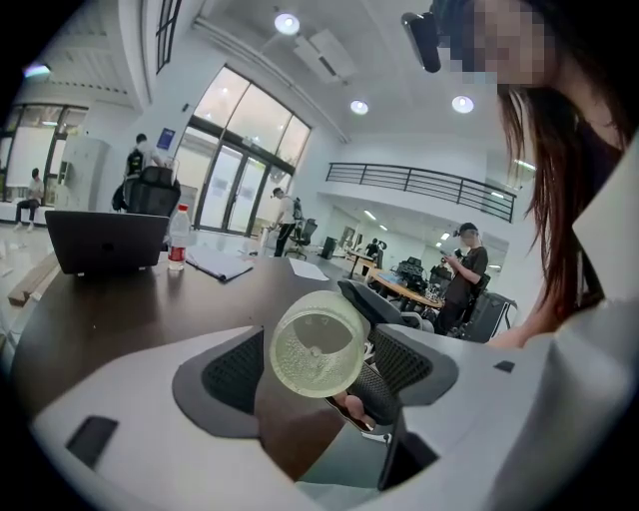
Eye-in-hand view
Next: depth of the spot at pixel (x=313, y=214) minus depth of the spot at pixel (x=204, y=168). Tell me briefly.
by 2.77 m

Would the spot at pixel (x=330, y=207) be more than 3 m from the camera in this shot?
yes

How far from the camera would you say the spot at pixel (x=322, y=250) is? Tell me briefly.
It's about 6.24 m away.

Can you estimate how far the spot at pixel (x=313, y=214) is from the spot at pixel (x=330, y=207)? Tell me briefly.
Estimated: 1.03 m.

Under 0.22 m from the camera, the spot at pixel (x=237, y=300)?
no

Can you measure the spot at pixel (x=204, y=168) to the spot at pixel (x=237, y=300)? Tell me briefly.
It's about 4.09 m.

